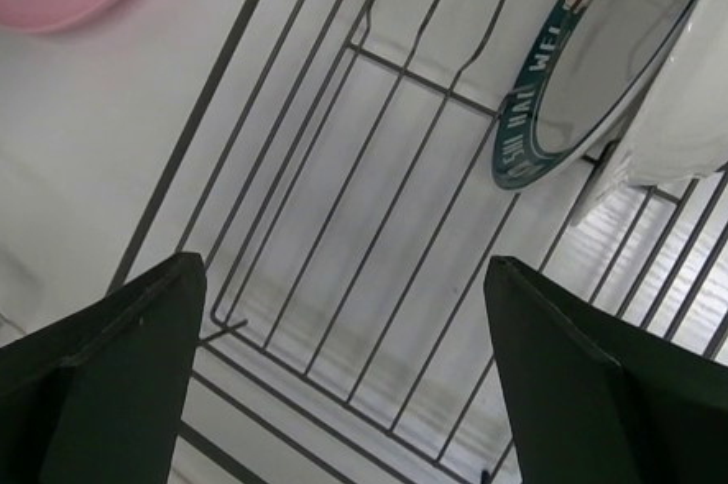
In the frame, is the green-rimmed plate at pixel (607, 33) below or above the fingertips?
Above
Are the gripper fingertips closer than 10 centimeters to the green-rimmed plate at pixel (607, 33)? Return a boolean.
False
